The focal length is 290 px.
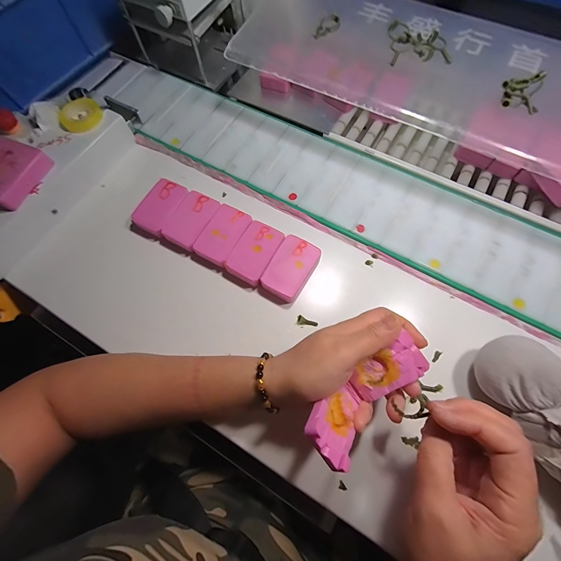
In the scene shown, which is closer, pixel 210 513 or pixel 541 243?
pixel 210 513

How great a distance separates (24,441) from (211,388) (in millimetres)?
144

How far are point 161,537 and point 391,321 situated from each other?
0.233m

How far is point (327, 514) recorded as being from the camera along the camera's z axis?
30.0cm

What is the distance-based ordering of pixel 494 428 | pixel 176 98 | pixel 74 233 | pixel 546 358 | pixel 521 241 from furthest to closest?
pixel 176 98 > pixel 74 233 > pixel 521 241 > pixel 546 358 > pixel 494 428

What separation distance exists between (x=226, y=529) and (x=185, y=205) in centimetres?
35.2

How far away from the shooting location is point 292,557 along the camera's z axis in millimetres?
281

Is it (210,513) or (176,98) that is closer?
(210,513)

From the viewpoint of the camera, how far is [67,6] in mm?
436

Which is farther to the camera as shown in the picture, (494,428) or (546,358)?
(546,358)

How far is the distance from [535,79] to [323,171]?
0.732ft

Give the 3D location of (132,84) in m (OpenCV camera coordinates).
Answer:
(-0.237, -0.314, 0.457)

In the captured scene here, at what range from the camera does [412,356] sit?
239 millimetres

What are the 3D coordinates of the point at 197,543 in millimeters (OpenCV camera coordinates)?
(-62, 196, 213)

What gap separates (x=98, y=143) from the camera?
14.95 inches

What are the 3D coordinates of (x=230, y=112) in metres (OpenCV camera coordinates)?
(-0.074, -0.249, 0.424)

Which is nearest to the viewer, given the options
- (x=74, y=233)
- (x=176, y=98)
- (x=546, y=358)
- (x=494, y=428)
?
(x=494, y=428)

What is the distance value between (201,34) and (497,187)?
46.5 cm

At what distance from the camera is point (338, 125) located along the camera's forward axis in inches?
16.53

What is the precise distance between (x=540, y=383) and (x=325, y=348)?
0.182 meters

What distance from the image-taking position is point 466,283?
324mm

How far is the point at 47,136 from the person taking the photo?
380mm

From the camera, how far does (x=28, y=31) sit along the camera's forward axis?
41.8 centimetres
